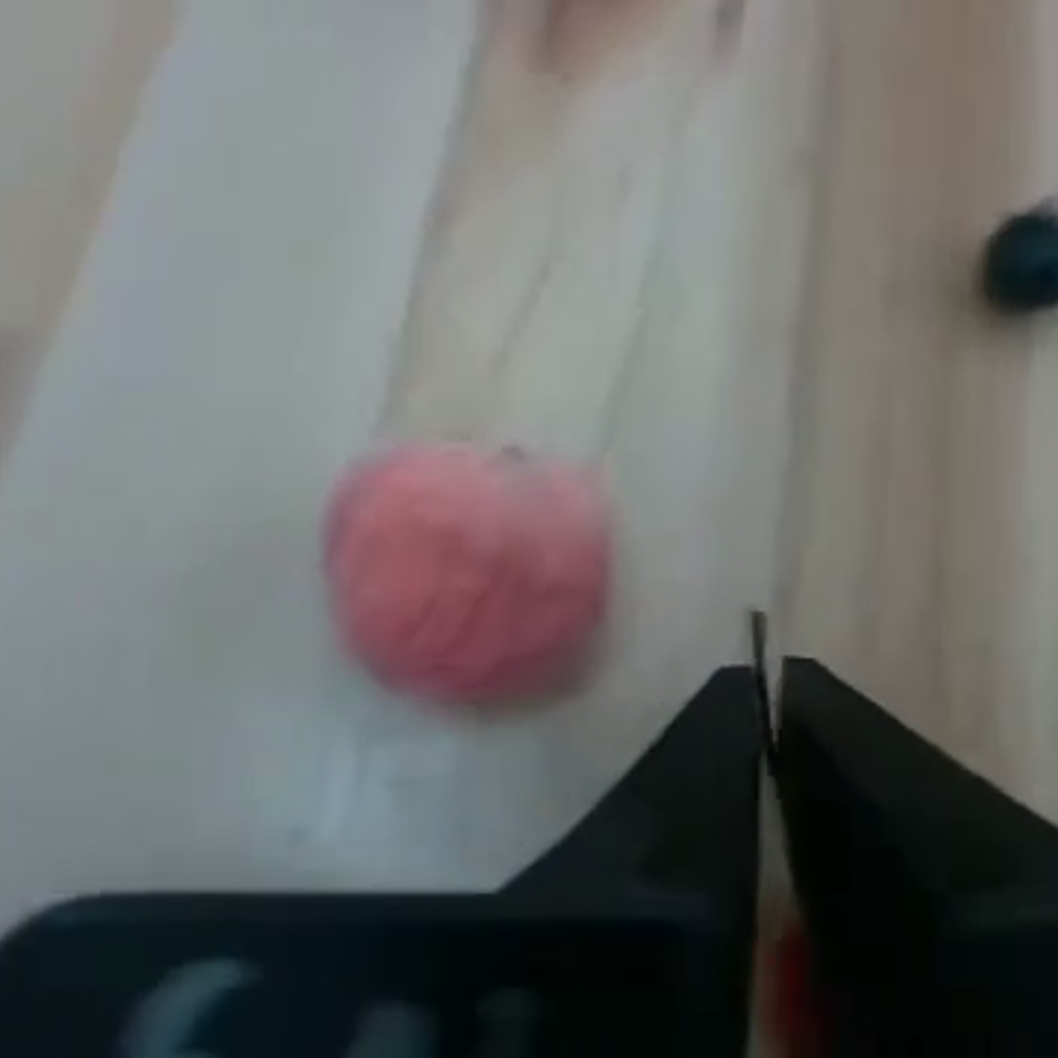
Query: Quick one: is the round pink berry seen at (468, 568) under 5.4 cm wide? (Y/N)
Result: Y.
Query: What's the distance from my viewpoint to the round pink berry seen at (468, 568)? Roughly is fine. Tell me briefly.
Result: Roughly 10 cm from the viewpoint.
